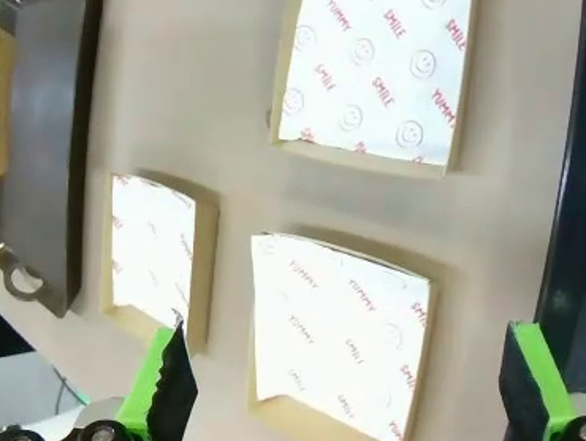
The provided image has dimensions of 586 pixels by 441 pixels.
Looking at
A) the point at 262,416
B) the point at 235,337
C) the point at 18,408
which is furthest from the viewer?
the point at 18,408

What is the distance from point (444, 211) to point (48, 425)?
719mm

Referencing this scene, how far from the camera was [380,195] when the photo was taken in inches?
14.33

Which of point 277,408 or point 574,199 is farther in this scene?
point 277,408

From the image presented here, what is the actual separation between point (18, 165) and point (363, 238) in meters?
0.545

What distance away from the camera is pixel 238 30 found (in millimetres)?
433

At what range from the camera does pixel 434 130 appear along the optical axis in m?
0.333

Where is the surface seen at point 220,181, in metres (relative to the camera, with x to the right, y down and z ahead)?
(-0.058, -0.031, 0.458)

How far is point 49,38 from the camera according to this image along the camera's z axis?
2.102ft

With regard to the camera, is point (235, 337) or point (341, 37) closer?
point (341, 37)

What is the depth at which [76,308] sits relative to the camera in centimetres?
64.0

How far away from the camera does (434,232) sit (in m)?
0.341

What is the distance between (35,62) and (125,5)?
212 mm

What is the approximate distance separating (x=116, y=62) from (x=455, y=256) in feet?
1.293

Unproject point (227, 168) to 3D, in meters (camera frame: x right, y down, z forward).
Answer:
(-0.052, -0.040, 0.452)

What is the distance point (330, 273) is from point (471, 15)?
0.610 ft

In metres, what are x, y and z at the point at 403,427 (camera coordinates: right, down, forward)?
(0.072, 0.141, 0.366)

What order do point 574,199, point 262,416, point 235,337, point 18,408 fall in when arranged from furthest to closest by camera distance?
point 18,408, point 235,337, point 262,416, point 574,199

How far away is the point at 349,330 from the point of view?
0.387m

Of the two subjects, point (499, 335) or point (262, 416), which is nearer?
point (499, 335)

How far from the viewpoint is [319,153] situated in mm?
375

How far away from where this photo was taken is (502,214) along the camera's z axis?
31.2 centimetres

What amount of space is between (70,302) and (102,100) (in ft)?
0.750
